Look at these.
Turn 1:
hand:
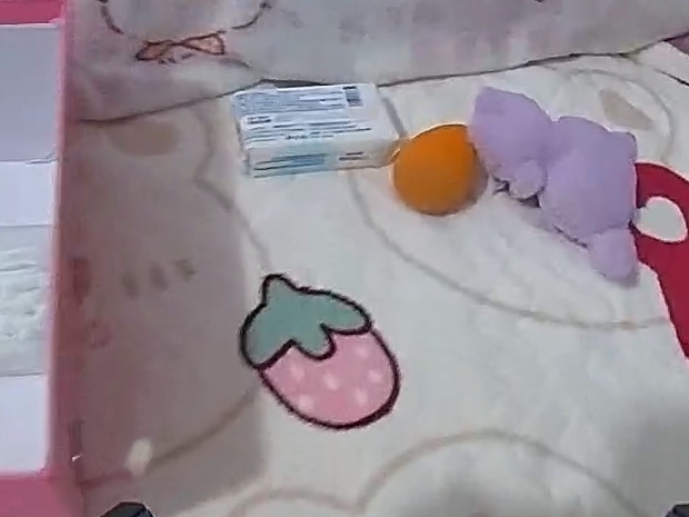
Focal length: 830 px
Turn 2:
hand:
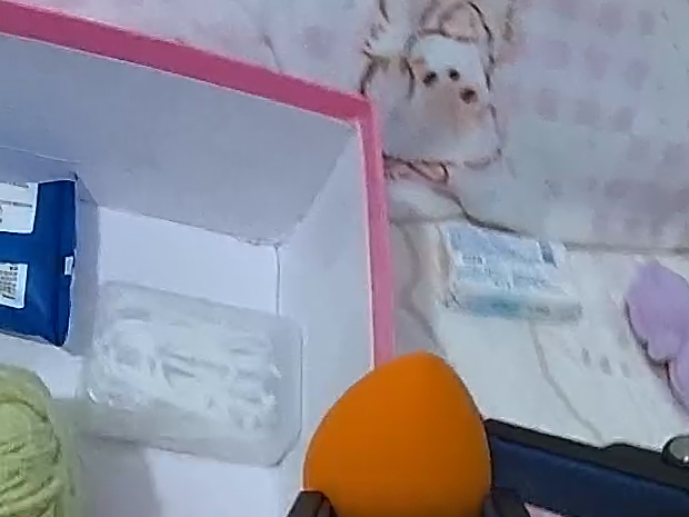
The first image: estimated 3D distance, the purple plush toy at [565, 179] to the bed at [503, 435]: 14 centimeters
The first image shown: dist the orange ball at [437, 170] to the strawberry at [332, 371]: 12 centimeters
